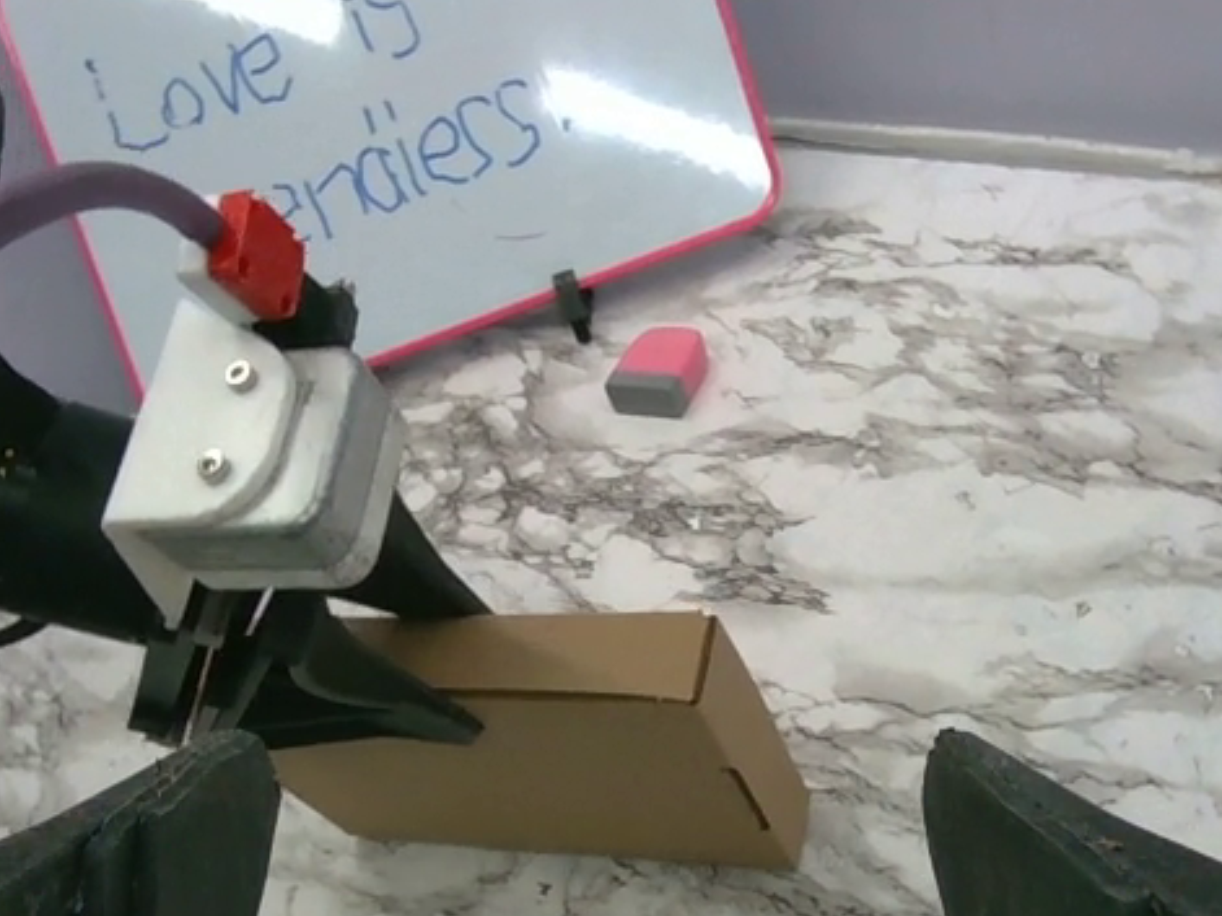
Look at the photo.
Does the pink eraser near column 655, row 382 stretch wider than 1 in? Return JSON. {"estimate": true}
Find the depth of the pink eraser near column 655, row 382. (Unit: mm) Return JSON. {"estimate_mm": 594}
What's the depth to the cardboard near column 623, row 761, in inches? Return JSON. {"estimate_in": 14.5}
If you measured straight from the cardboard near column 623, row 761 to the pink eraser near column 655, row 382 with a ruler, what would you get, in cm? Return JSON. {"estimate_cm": 28.3}
